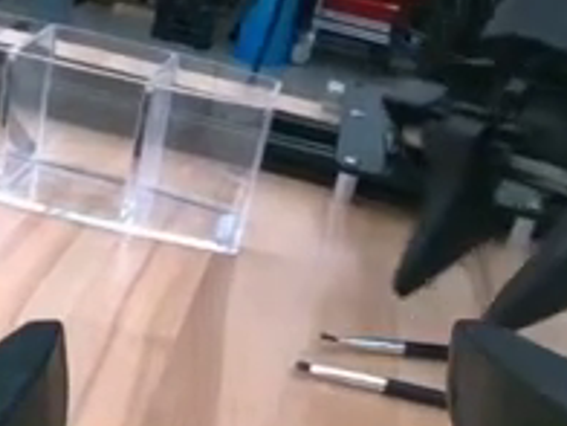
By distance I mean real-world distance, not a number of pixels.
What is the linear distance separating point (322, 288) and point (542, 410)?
14.54 inches

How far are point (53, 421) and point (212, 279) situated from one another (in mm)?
342

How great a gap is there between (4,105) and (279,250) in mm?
156

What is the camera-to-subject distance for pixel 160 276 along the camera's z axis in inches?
16.76

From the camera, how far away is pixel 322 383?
0.378m

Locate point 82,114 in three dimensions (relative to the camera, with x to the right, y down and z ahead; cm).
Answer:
(-9.8, -4.8, 44.7)

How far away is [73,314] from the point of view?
379mm

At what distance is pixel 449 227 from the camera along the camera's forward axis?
41.5cm

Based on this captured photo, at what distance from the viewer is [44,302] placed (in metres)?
0.383

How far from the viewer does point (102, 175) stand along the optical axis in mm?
459

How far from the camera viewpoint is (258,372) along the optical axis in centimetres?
37.3

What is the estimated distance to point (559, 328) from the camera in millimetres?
478

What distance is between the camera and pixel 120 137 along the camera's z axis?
1.476 ft

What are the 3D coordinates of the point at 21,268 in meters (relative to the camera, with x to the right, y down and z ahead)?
(-0.116, 0.024, 0.404)

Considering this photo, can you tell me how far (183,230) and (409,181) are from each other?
16.4cm

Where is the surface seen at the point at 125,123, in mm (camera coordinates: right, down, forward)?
(-77, -43, 447)
